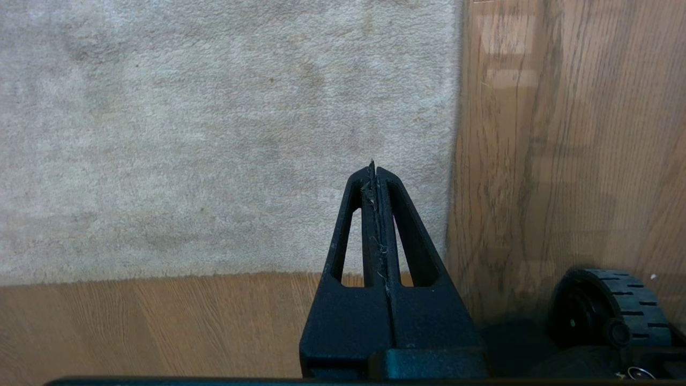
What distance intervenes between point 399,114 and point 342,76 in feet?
0.268

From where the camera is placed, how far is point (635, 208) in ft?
1.561

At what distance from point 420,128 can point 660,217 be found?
1.200 feet

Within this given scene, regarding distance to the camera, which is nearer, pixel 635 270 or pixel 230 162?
pixel 230 162

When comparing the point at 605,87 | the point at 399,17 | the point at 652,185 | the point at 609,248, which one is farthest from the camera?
the point at 609,248

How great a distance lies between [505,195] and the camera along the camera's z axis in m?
0.477

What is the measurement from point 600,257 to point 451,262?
218 mm

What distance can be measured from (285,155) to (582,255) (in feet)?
1.492

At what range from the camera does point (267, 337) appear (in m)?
0.592

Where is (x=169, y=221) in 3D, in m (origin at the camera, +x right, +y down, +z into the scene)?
(-0.253, 0.033, 0.502)

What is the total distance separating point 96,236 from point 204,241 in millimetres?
172

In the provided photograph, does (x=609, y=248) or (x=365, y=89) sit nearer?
(x=365, y=89)

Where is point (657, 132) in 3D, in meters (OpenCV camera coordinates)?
(0.395, -0.083, 0.434)

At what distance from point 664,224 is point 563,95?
25.1cm

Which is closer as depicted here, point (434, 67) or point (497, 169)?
point (434, 67)

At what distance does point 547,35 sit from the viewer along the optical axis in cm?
39.6

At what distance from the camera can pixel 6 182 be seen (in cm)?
50.4

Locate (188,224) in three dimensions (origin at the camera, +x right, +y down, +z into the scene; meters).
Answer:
(-0.224, 0.037, 0.502)

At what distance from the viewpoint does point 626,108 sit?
424mm

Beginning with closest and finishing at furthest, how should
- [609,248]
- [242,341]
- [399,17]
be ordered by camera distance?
[399,17] < [609,248] < [242,341]

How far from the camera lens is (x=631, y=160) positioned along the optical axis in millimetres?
450

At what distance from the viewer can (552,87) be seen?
0.418 meters

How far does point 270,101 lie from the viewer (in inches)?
16.84
